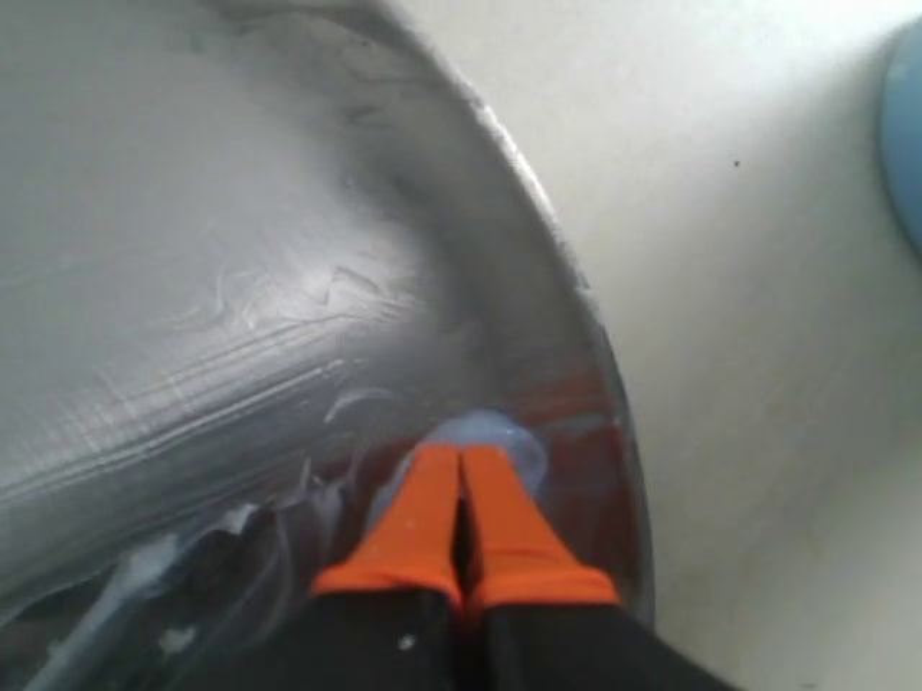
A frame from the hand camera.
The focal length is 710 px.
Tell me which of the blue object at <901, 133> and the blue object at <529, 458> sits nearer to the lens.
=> the blue object at <529, 458>
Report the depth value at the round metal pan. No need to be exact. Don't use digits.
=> twelve centimetres
